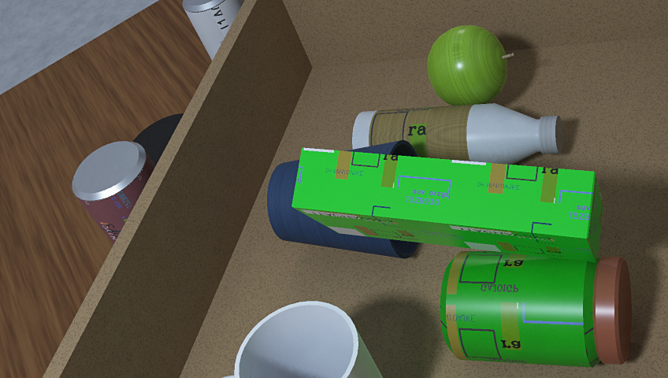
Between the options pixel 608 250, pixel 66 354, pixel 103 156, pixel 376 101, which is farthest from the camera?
pixel 376 101

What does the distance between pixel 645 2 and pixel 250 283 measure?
0.411m

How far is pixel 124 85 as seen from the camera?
41.33 inches

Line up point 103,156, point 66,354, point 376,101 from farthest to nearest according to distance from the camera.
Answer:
point 376,101, point 103,156, point 66,354

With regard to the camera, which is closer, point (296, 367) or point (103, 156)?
point (296, 367)

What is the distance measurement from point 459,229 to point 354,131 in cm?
24.9

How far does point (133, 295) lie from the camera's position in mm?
667

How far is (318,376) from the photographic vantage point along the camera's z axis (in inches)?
25.06

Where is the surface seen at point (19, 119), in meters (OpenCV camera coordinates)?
(-0.370, -0.082, 1.076)

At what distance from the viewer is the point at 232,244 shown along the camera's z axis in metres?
0.794

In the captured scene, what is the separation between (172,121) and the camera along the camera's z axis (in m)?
0.960

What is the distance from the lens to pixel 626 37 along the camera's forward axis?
0.811 meters

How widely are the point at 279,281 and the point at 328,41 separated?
0.277 metres

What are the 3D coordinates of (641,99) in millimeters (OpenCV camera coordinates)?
(255, -74, 757)

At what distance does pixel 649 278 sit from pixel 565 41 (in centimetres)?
27.8

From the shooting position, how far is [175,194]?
717 millimetres

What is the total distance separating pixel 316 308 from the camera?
58.3cm

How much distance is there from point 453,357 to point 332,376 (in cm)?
8.6

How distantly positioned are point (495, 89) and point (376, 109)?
147 millimetres

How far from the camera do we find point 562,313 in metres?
0.562

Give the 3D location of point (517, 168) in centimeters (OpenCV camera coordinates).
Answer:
(10.4, -1.1, 51.7)

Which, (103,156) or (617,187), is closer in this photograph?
(617,187)
